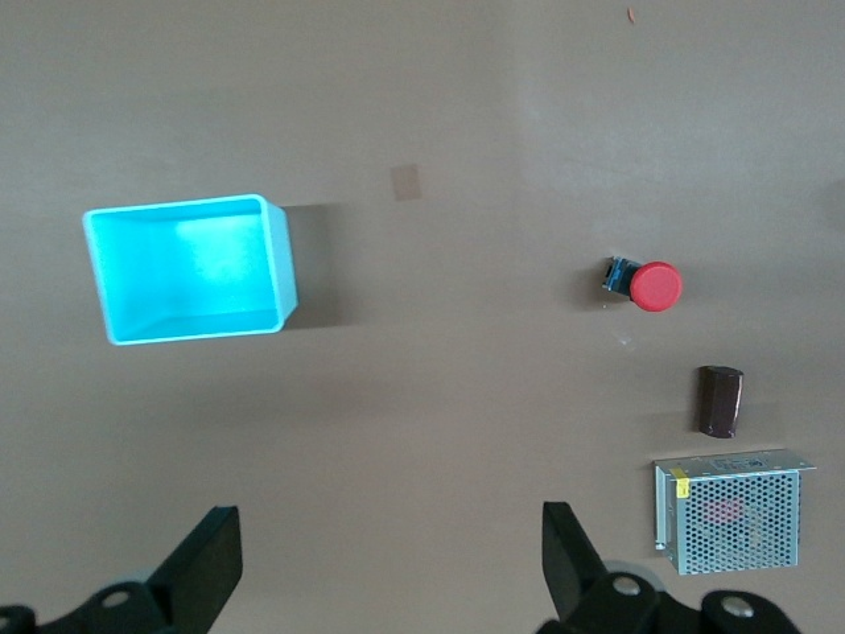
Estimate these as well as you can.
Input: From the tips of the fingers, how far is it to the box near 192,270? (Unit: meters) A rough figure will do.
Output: 0.38 m
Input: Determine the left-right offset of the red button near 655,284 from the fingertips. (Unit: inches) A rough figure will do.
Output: Right by 7 in
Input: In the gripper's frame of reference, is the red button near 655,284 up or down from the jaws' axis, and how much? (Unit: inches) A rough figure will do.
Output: Up by 3 in
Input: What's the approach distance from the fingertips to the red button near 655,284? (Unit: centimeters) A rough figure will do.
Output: 23 cm
